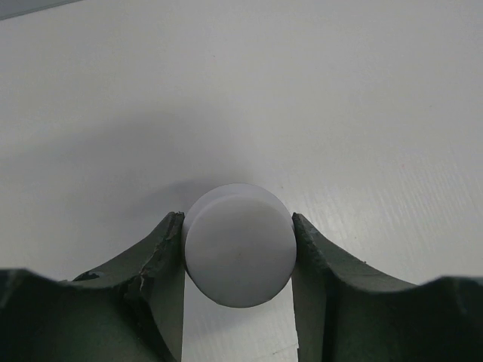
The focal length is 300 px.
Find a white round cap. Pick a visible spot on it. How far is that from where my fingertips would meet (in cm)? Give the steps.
Where the fingertips would meet: at (241, 219), depth ≈ 14.9 cm
White round cap: at (240, 256), depth ≈ 10.1 cm
Ahead = object depth − fingertip depth = 10.1 − 14.9 = -4.8 cm
Right of the fingertips ≈ -0.1 cm
Down from the fingertips ≈ 0.6 cm
Distance = √(ahead² + right² + down²) = √((-4.8)² + (-0.1)² + 0.6²) = 4.8 cm
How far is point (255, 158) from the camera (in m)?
0.192
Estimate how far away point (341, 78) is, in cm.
20.0
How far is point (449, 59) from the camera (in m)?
0.208
